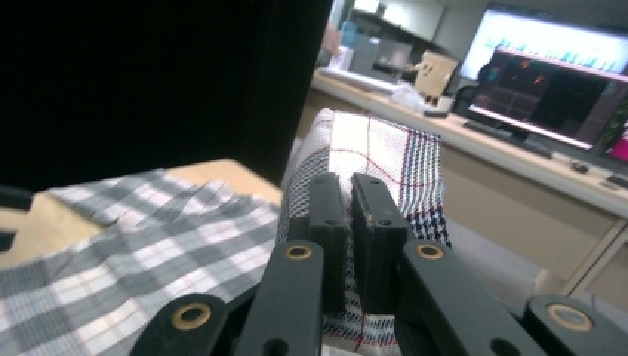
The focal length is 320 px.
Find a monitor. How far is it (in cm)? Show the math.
Pixel: (553, 98)
Edge pixels: (540, 134), (557, 61)
Apparent size = sqrt((557 - 540)**2 + (134 - 61)**2) = 75 px
Physical size ~ 35.5 cm
Depth = focal length * physical size / apparent size = 320 * 35.5 / 75 = 151.5 cm
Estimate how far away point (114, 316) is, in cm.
33.3
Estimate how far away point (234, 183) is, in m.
0.653
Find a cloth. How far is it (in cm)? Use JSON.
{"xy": [185, 241], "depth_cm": 46.1}
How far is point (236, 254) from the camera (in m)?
0.465
